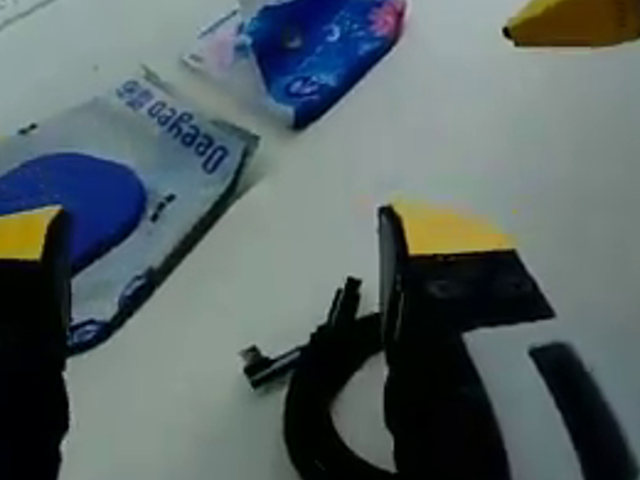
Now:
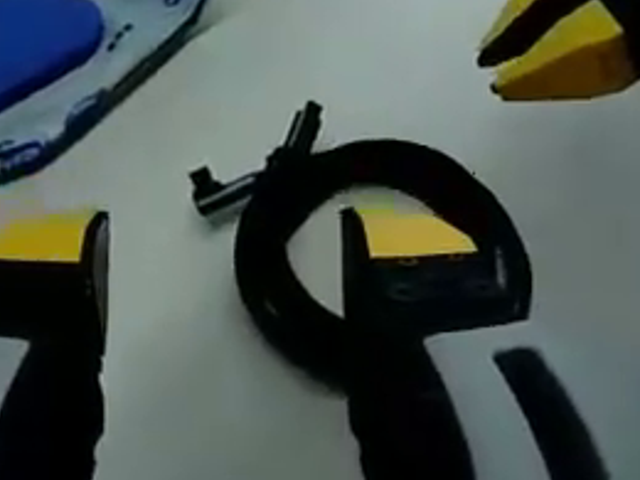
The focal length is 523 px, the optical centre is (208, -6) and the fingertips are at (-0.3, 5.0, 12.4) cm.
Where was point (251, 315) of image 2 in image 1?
[300, 473]
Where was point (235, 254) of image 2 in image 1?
[284, 421]
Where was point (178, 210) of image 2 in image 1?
[231, 385]
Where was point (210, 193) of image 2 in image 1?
[260, 368]
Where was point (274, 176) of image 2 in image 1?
[317, 348]
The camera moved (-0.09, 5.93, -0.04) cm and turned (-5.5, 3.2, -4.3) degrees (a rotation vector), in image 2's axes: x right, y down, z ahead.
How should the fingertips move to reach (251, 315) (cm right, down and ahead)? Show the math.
Same point in image 1: (300, 473)
Lens distortion: too large to triangulate
Depth ≈ 15.3 cm
Right of the camera ≈ 1.5 cm
Down from the camera ≈ 10.9 cm
Offset = (right, down, depth) - fingertips = (1.5, 10.9, 15.3) - (-0.3, 5.0, 12.4) = (1.8, 5.9, 2.9) cm
Would the fingertips close on that exact spot? no
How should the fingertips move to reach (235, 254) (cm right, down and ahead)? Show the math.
Same point in image 1: (284, 421)
Lens distortion: too large to triangulate
Depth ≈ 16.4 cm
Right of the camera ≈ 0.9 cm
Down from the camera ≈ 9.0 cm
Offset = (right, down, depth) - fingertips = (0.9, 9.0, 16.4) - (-0.3, 5.0, 12.4) = (1.2, 4.0, 4.0) cm
Would the fingertips close on that exact spot? no
